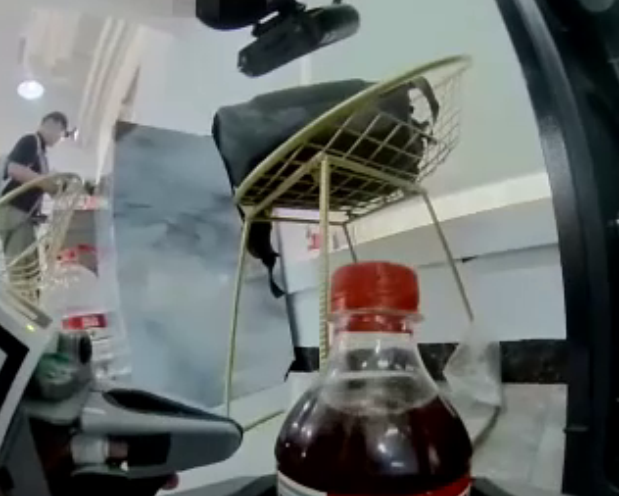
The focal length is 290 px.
1. Are the camera and the surface at 375,293 separated by more than 30 millimetres? Write 1 for yes and 0 for no.
1
2. Roughly how far is the surface at 610,187 from the surface at 375,293 in the actual scene? Reply in plain English.
I'd say 240 millimetres.
3. Is the surface at 618,222 less than 70 millimetres away from where the picture was taken? Write 1 for yes and 0 for no.
0
4. depth of the surface at 490,265
Reply in plain English.
Somewhere near 569 millimetres.
5. Which is closer: the surface at 377,287, the surface at 306,326? Reply in plain English.
The surface at 377,287 is closer to the camera.
6. is the surface at 610,187 nearer to camera compared to the surface at 167,242
Write 1 for yes and 0 for no.
1
7. What distance separates the surface at 618,222 from the surface at 306,326? Reply in plain English.
I get 880 millimetres.
